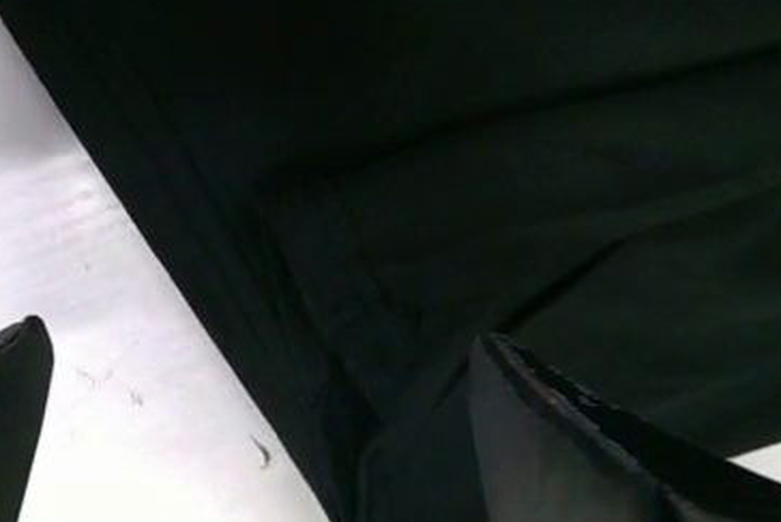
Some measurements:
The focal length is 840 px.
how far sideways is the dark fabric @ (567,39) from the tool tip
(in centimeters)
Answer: right: 6.4cm
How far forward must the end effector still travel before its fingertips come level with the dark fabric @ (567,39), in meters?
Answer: 0.069m
